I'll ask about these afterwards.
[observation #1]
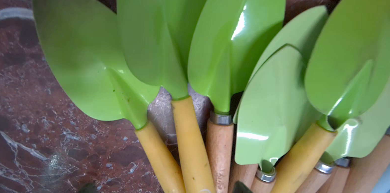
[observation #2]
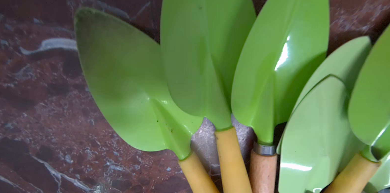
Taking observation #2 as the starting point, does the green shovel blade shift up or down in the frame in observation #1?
Up.
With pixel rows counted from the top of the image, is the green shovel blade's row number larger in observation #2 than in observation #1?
Yes.
